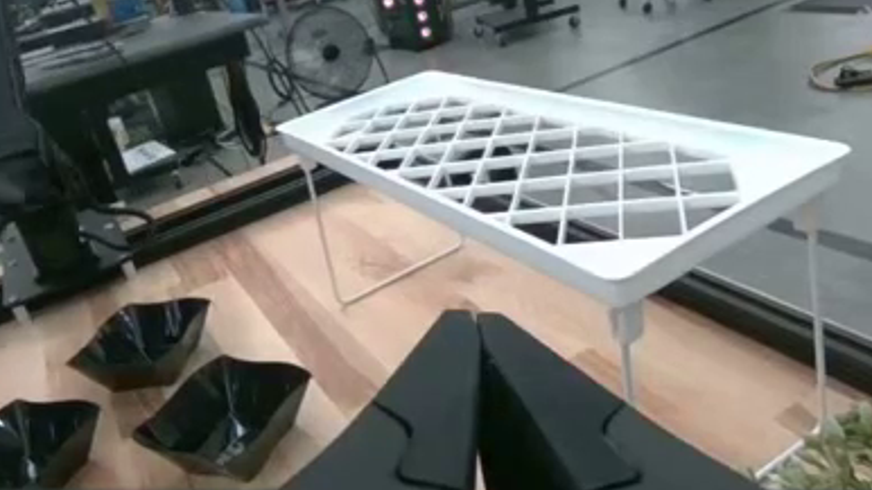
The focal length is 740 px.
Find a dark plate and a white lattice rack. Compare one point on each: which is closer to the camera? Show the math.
Dark plate: at (215, 427), depth ≈ 46.3 cm
White lattice rack: at (608, 190), depth ≈ 34.4 cm
Compare the depths: 34.4 < 46.3
Closer to the camera: white lattice rack
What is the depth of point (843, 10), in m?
3.37
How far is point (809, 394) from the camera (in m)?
0.40
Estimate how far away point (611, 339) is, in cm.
48.3
